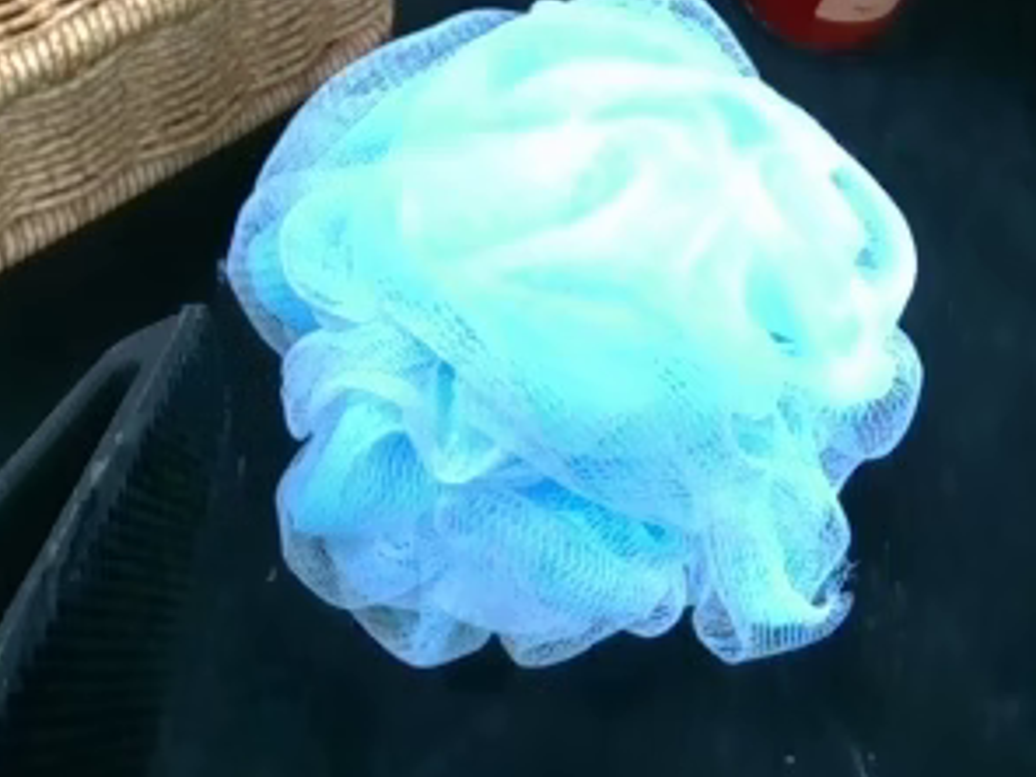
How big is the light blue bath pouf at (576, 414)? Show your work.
Real span ≈ 12.9 cm
Edge pixels: (563, 2), (584, 649)
Span in the image = √((584 − 563)² + (649 − 2)²) = 647 px
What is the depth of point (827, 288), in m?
0.207
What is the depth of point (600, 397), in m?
0.189
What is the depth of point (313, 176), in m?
0.222
